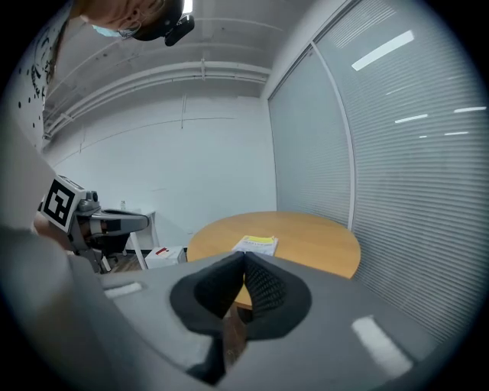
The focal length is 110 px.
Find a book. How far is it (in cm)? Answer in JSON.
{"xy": [257, 243], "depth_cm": 53.0}
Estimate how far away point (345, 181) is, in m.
0.681
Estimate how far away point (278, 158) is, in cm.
157.9
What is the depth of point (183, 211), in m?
1.701
